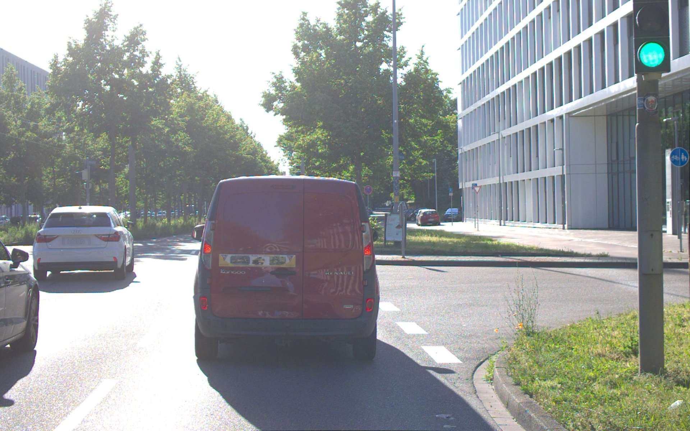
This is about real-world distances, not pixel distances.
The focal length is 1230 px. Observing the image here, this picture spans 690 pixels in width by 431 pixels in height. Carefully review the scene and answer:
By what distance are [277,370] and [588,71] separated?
191 feet

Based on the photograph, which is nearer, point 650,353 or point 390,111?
point 650,353

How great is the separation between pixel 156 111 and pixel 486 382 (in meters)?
45.1

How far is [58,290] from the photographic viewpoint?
67.7ft

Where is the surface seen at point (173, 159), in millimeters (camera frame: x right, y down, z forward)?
(-8675, -2631, 63176)

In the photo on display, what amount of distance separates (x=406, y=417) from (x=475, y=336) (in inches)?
224

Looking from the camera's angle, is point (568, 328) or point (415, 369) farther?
point (568, 328)

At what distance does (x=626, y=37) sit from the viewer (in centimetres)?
5911

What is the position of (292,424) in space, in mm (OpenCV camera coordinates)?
(-347, 1470, 8533)

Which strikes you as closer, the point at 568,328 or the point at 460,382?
the point at 460,382

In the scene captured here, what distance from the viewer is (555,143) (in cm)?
7802

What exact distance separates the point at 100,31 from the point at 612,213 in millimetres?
30981

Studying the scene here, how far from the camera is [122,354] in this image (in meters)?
12.4

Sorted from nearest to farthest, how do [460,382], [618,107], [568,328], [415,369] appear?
[460,382]
[415,369]
[568,328]
[618,107]

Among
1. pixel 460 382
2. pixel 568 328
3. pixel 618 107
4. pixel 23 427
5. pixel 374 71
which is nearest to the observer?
pixel 23 427

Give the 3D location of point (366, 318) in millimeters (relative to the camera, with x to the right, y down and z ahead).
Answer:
(209, 957, 11053)

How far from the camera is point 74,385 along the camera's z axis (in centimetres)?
1035

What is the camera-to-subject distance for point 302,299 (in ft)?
36.0

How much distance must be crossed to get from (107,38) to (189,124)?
10.7 m

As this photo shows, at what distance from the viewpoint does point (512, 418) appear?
8.77m

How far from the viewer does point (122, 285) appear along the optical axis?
22.1 meters

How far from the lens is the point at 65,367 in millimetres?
11361

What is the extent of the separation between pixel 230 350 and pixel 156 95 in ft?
142
